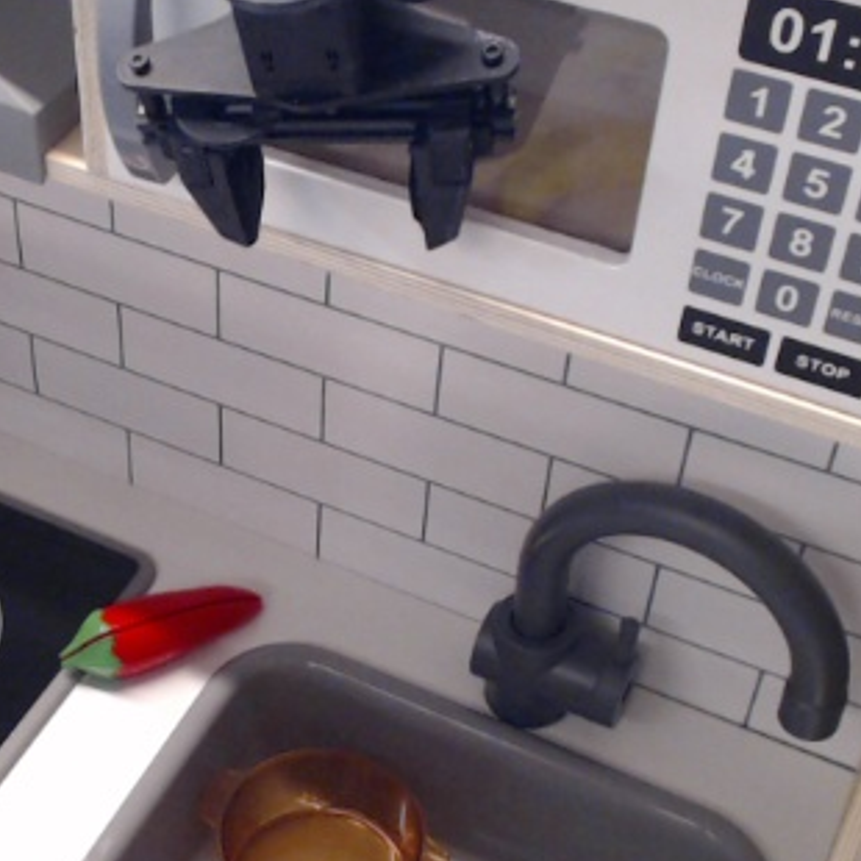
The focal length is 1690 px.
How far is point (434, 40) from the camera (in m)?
0.43
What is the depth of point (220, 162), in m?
0.46
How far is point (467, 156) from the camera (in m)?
0.44
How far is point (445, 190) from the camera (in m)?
0.45
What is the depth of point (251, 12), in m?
0.39
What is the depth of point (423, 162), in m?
0.44
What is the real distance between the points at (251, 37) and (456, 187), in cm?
7.4
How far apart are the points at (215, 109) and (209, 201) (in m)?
0.03
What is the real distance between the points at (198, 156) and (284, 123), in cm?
2.5
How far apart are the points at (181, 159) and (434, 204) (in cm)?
7.0
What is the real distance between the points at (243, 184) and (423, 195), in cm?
5.4
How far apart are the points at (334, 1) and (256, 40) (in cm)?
2.9
